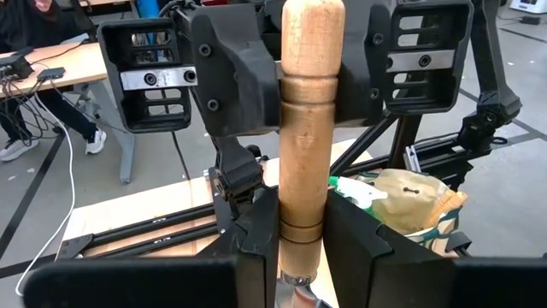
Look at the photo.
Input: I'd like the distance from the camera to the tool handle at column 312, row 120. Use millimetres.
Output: ~80 millimetres
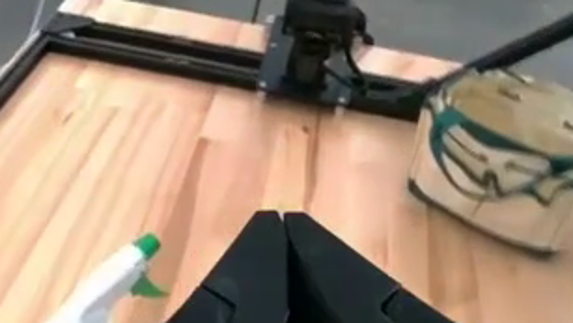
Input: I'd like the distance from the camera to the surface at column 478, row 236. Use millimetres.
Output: ~695 millimetres
